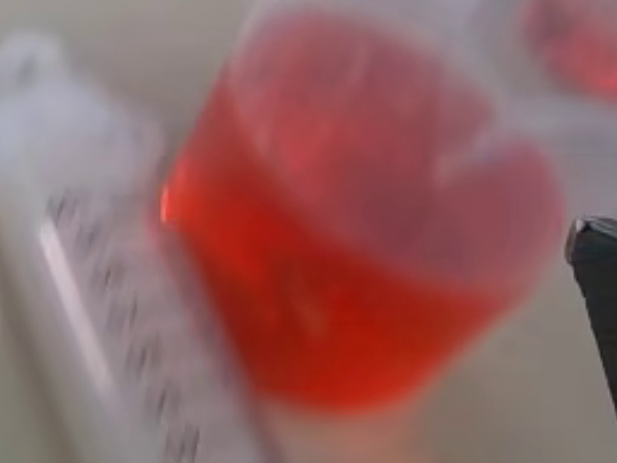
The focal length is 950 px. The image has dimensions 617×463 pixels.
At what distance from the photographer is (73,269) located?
162 mm

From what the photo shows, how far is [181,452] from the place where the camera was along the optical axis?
0.482 ft

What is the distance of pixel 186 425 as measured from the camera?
150mm

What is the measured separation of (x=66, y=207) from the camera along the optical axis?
169 millimetres

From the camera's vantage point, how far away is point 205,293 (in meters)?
0.178

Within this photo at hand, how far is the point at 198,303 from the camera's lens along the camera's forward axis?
17.0 cm

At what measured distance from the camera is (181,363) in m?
0.157

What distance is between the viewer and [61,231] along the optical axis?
166mm
